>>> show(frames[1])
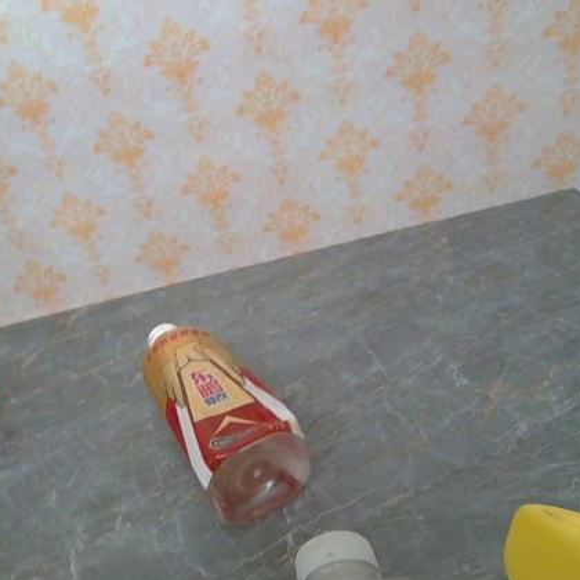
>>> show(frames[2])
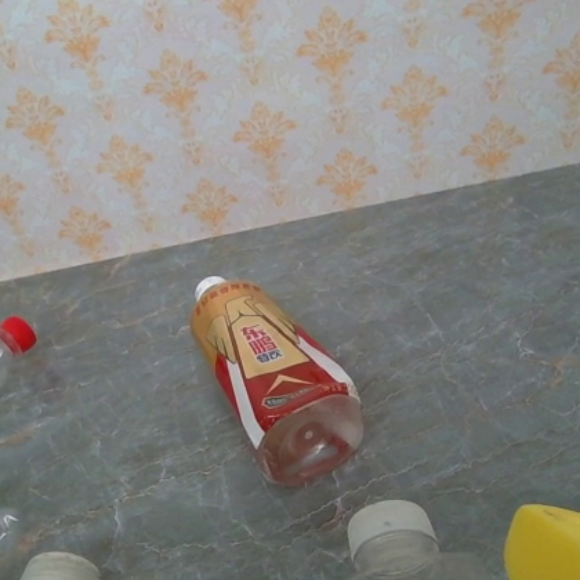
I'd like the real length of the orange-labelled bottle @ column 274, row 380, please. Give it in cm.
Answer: about 14.5 cm
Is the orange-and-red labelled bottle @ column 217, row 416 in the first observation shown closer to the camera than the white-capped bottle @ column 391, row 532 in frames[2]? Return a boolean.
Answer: false
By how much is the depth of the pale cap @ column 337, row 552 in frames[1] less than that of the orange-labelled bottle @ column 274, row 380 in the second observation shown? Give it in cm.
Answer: 5.3 cm
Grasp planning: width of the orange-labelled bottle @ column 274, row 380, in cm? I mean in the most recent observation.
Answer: about 6.5 cm
